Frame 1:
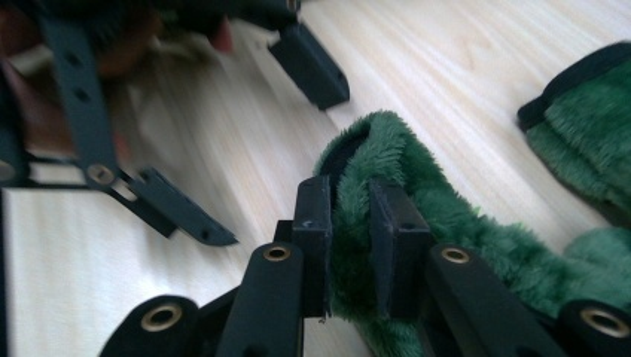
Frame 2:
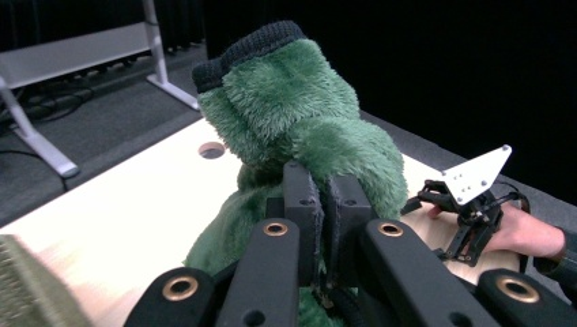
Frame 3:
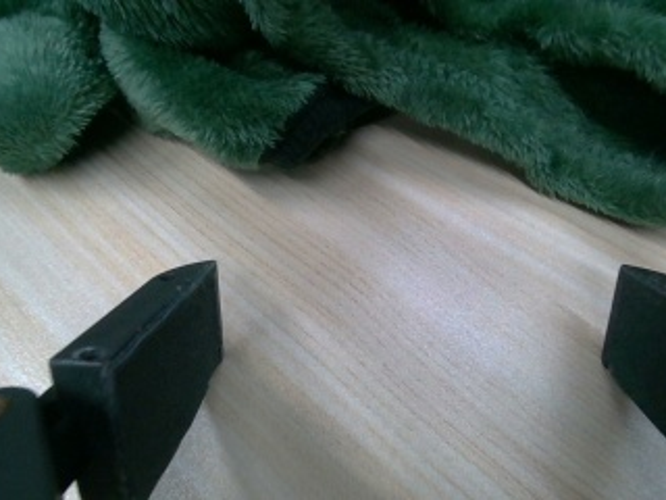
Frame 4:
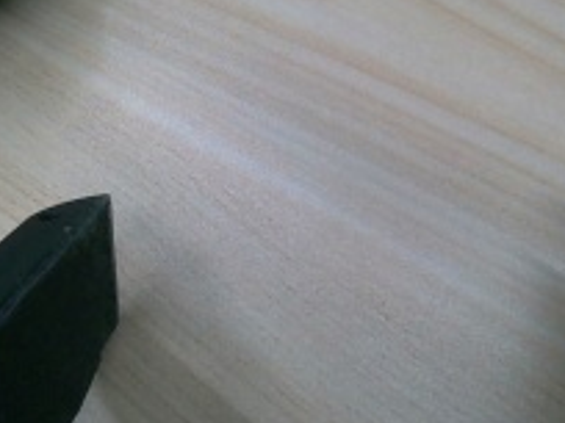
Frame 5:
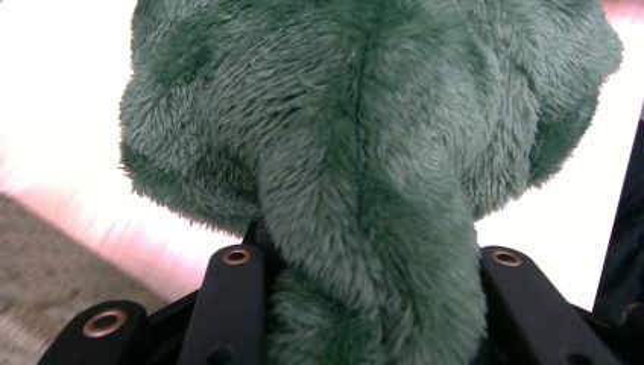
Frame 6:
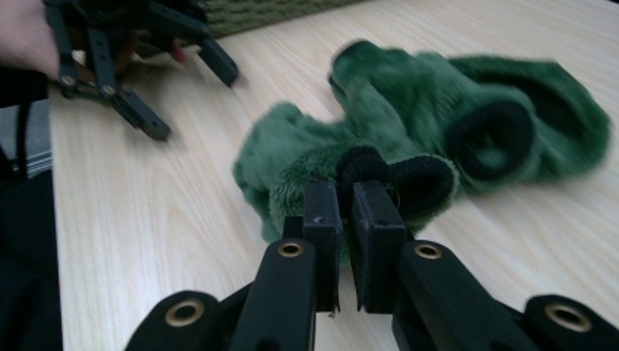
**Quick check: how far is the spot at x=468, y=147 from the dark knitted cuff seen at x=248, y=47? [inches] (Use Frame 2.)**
approx. 35.5 inches

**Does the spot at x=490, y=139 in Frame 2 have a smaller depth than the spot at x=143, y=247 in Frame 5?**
no

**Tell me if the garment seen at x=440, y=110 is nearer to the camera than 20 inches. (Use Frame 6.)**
yes

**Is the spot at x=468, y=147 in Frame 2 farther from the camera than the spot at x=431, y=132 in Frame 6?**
yes

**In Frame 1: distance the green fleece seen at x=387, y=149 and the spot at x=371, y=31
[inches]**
approx. 5.4 inches

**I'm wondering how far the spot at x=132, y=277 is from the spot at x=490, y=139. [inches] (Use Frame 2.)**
approx. 35.3 inches

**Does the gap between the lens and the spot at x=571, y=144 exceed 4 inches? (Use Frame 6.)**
yes

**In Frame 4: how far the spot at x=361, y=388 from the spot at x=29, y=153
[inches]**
approx. 3.1 inches

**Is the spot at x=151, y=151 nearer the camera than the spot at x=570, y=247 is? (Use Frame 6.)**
no

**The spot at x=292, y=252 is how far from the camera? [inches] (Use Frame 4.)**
approx. 4.3 inches

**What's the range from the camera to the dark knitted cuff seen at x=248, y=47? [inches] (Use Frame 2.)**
approx. 5.5 inches

